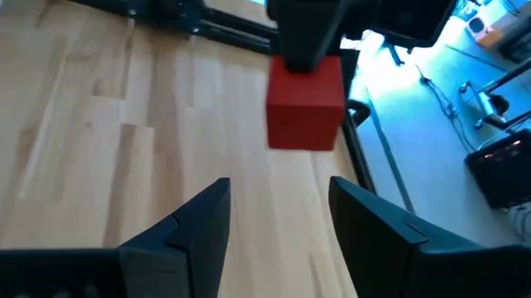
Is moving up or moving down in the wrist cam view what aims the gripper at the red block? Return JSON.
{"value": "up"}
The gripper needs to line up with the red block; what side-to-side move does that take? Measure in cm. Return JSON. Use signs: + is left.
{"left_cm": -0.9}
In gripper-forward terms, how far away is the red block from the tips? Measure in cm. Return JSON.
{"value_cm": 1.9}
